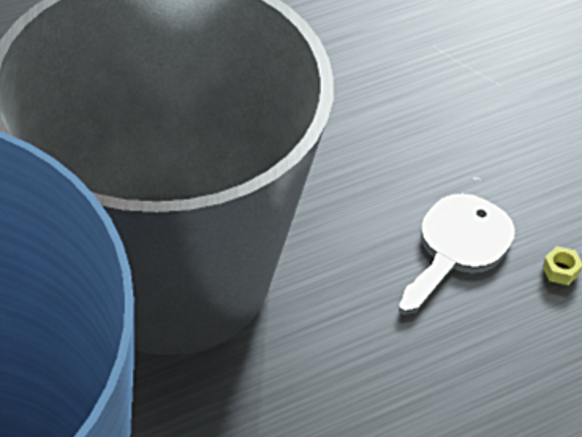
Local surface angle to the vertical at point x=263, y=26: 10 degrees
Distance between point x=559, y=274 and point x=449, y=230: 1.4 inches
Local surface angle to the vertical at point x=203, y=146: 10 degrees
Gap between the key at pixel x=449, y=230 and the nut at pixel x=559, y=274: 0.4 inches
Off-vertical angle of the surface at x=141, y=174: 10 degrees
